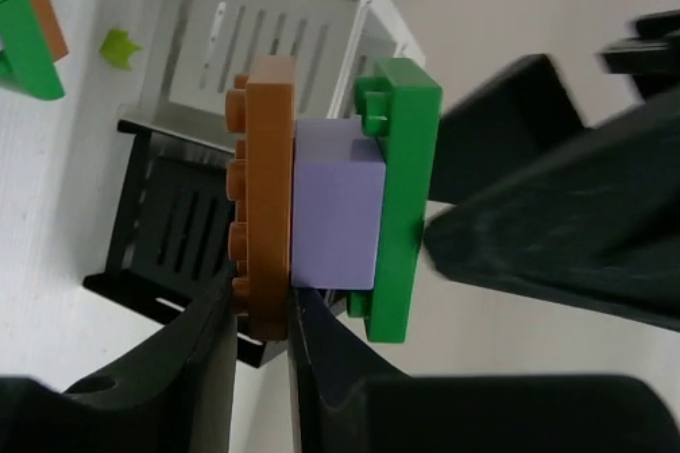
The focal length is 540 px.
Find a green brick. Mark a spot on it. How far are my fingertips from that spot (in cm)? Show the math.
Where the fingertips would meet: pixel (263, 279), depth ≈ 14.9 cm
Green brick: pixel (397, 104), depth ≈ 10.6 cm
Ahead = object depth − fingertip depth = 10.6 − 14.9 = -4.3 cm
Right of the fingertips ≈ 2.8 cm
Down from the fingertips ≈ -4.0 cm
Straight-line distance = √(ahead² + right² + down²) = √((-4.3)² + 2.8² + (-4.0)²) = 6.5 cm
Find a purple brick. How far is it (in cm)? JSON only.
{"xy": [337, 193], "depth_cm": 11.4}
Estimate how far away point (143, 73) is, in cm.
32.8
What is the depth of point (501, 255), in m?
0.114
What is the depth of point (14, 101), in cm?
25.2
